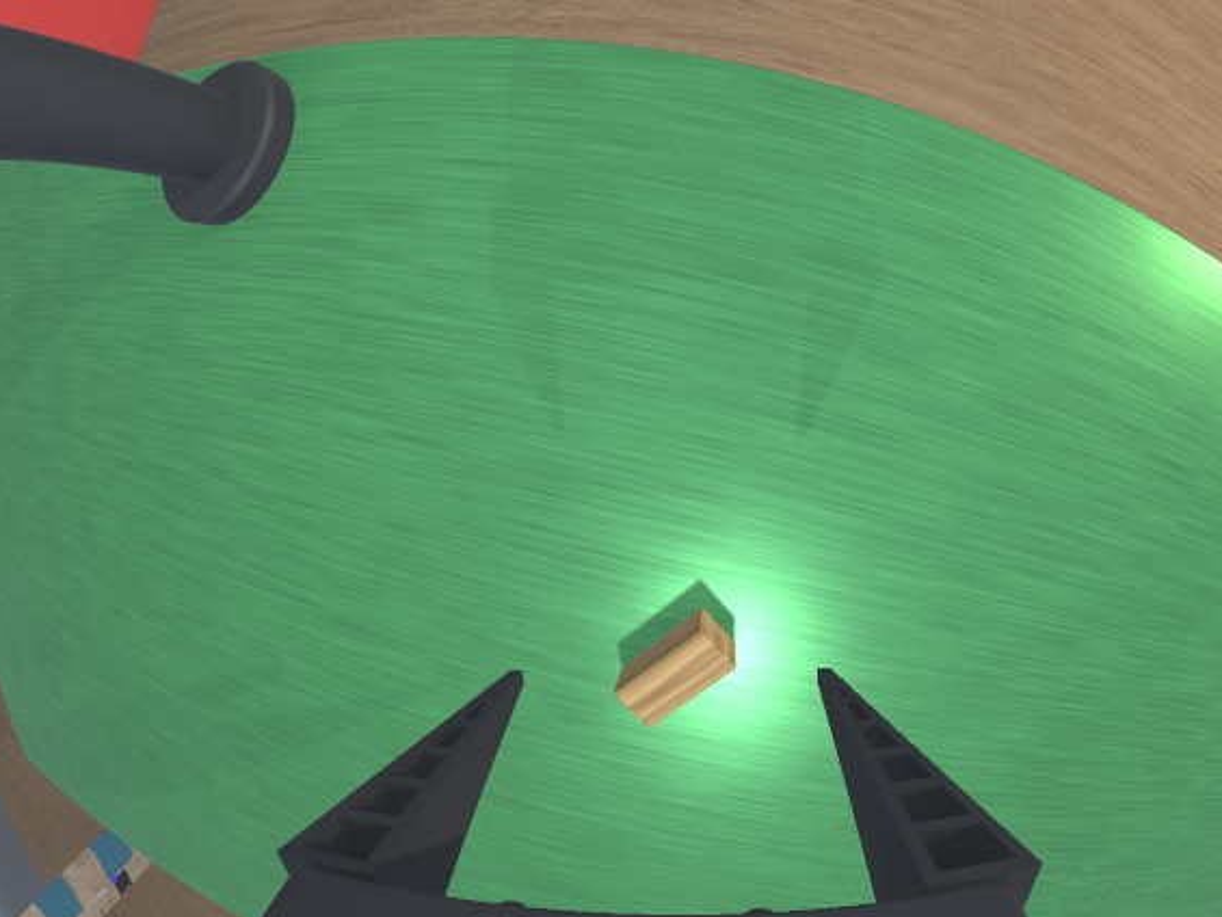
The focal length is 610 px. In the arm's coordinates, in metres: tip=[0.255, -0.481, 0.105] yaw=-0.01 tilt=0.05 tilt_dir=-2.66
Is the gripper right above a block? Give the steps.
Block: pixel (675, 669)
Spot straight below the gripper: (688, 566)
Offset right in the picture ≈ -0.005 m
Offset up in the picture ≈ -0.038 m
Picture right, in the arm's axes = (cos(yaw), sin(yaw)) = (cos(-0.01), sin(-0.01)) = (1.000, -0.010)
Picture up, in the arm's axes = (-sin(yaw), cos(yaw)) = (0.010, 1.000)
Move = offset right × picture right + offset up × picture up = -0.005 × (1.000, -0.010) + (-0.038) × (0.010, 1.000) = (-0.005, -0.038) m
New position = tip + move = (0.255, -0.481) + (-0.005, -0.038) = (0.250, -0.519) m
Length of the move = √((-0.005)² + (-0.038)²) = 0.038 m
Lined up (within 0.02 m)? 0.038 ≥ 0.02, so no
